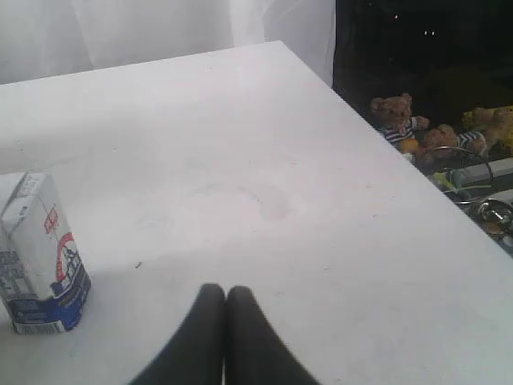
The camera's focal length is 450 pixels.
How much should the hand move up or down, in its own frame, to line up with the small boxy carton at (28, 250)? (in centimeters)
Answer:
down: 4.9 cm
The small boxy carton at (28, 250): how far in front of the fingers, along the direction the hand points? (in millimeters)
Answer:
~137 mm
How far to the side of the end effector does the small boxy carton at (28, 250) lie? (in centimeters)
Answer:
left: 11.4 cm
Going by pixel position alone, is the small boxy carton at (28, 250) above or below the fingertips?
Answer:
above
